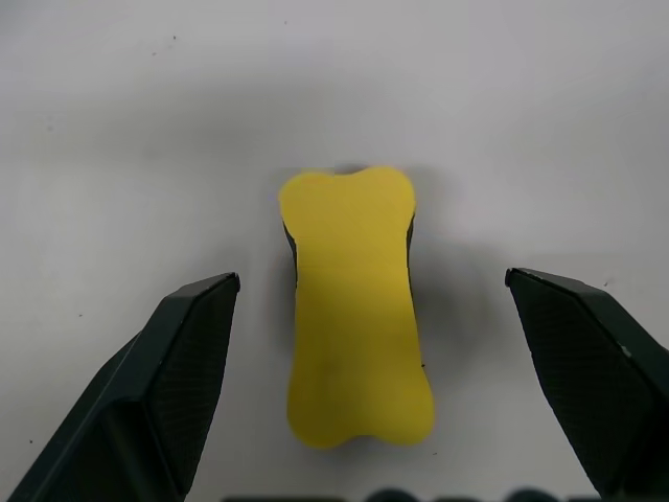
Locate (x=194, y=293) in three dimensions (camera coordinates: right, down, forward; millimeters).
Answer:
(-26, 8, 80)

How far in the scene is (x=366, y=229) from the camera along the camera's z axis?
104 mm

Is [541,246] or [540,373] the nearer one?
[540,373]

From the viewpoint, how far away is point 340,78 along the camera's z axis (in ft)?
0.45

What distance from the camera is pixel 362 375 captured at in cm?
9.4

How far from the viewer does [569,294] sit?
0.256 ft

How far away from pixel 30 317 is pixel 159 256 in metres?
0.04

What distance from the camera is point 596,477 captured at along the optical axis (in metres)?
0.07

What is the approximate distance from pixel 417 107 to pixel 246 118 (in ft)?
0.18

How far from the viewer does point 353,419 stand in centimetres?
9.2

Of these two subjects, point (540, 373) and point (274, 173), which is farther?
point (274, 173)

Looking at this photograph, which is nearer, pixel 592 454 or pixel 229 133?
pixel 592 454

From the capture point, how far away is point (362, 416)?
3.63 inches

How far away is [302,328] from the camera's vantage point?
9.8 centimetres

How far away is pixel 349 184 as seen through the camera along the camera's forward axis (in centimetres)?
10.7

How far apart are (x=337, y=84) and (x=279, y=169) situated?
36 millimetres

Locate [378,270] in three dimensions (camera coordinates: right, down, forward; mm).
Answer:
(12, 5, 101)

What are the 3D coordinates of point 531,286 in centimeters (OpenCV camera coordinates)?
(4.5, 0.8, 9.2)

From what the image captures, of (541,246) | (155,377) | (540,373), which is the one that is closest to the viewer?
(155,377)

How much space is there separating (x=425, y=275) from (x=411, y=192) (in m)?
0.03

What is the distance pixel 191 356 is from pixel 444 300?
73 mm

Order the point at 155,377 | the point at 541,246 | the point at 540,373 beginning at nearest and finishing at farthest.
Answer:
the point at 155,377 < the point at 540,373 < the point at 541,246
